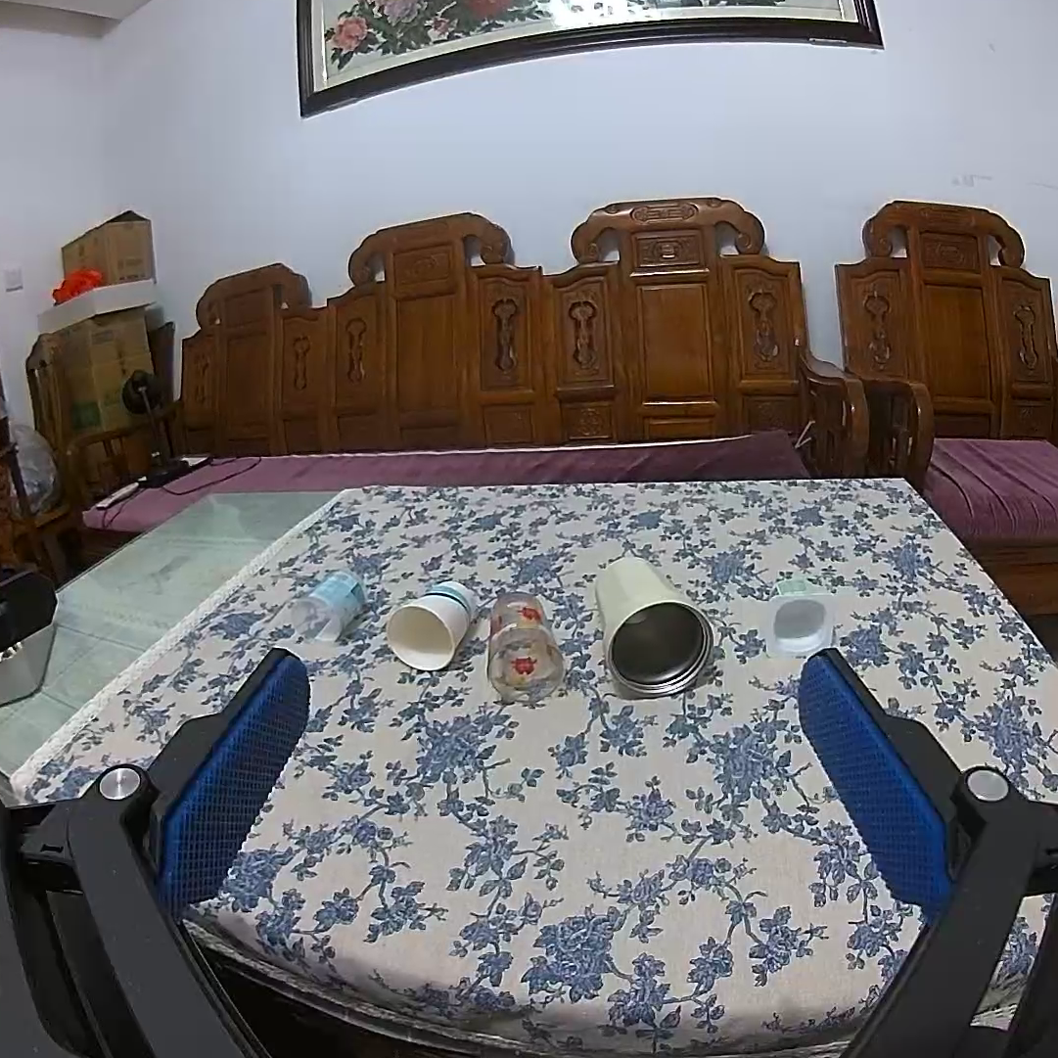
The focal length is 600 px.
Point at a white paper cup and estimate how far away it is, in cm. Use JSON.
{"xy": [423, 630], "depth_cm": 55.0}
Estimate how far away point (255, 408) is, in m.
1.878
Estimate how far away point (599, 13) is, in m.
1.325
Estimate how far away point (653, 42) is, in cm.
133.6
